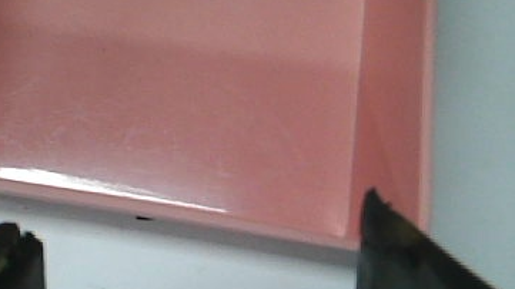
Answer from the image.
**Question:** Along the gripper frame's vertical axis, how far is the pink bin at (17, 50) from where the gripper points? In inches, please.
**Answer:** The up/down move of the end effector in its own frame that lines it up with the pink bin at (17, 50) is 1.9 inches down.

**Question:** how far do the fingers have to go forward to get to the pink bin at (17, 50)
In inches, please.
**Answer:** The pink bin at (17, 50) lies ahead of the gripper tips, along the gripper axis, by 10.2 inches.

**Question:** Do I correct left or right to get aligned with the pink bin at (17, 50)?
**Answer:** The pink bin at (17, 50) lies to the gripper's left.

